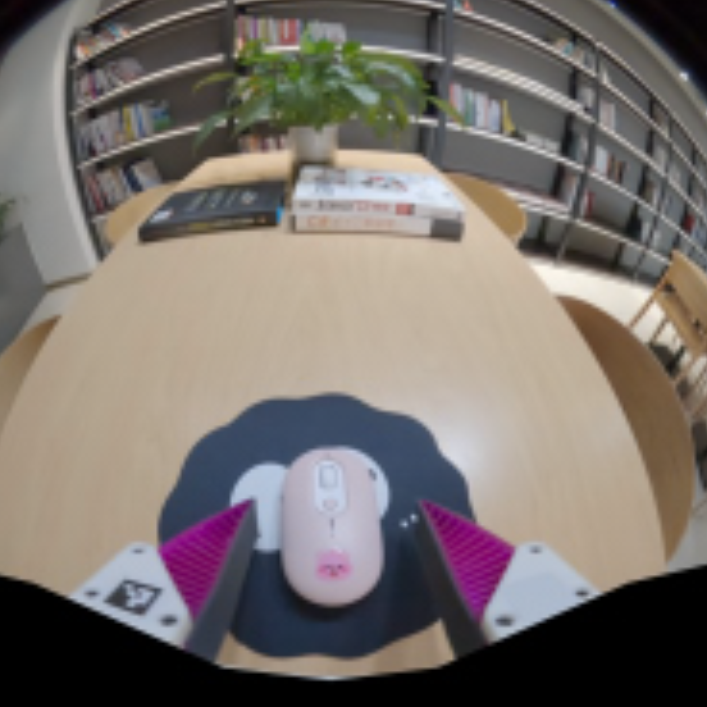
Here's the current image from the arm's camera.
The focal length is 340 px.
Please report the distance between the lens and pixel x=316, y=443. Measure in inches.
Its depth is about 9.5 inches.

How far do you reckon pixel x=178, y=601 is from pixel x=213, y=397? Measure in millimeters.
roughly 214 millimeters

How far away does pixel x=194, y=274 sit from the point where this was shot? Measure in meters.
Maybe 0.397 meters.

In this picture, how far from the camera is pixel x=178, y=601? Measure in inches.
It's about 2.6 inches away.

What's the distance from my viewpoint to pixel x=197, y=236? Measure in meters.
That's 0.474 meters.

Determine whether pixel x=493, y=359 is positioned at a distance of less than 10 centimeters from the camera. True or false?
False

